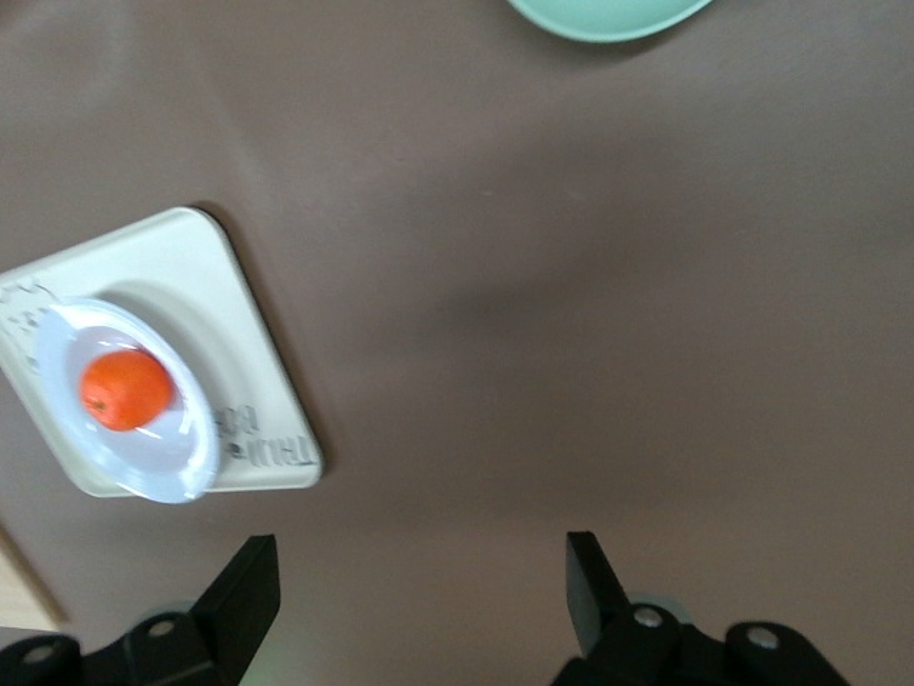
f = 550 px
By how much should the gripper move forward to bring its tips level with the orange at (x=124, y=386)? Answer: 32.4 cm or so.
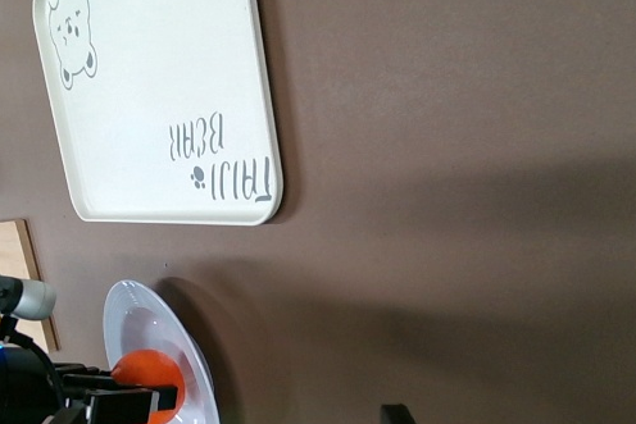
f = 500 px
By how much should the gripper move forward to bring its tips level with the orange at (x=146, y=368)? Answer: 30.3 cm or so.
